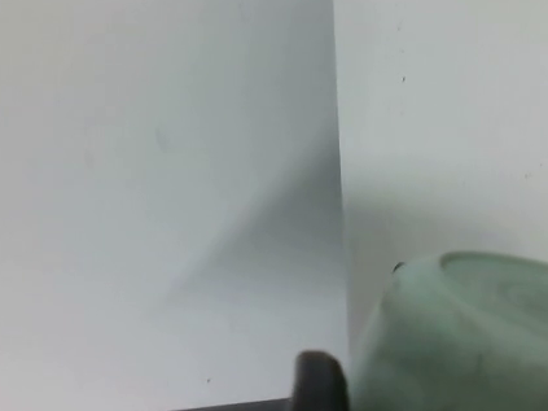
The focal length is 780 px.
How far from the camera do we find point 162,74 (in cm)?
94.3

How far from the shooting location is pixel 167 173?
3.133 feet

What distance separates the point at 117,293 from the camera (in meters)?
0.947

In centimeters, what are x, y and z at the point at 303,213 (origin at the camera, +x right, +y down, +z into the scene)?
(3.9, 1.0, 102.7)

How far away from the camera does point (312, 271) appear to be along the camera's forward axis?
3.399 ft

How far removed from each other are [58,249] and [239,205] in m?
0.228

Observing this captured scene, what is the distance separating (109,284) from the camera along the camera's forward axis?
37.15 inches

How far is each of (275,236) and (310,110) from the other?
0.172 m

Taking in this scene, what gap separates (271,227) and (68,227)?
256 millimetres

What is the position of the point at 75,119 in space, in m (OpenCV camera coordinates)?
(-0.234, -0.101, 0.916)

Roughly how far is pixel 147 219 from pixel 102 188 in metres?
0.066

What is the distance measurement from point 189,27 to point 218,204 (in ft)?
0.723

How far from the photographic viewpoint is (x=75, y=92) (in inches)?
35.97

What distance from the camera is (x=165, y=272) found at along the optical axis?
0.964m

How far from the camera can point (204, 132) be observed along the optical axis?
967mm

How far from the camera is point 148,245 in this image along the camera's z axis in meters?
0.955

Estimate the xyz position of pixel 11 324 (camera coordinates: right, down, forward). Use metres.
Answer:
(-0.309, 0.140, 0.913)

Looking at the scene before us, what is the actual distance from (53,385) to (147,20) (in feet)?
1.486
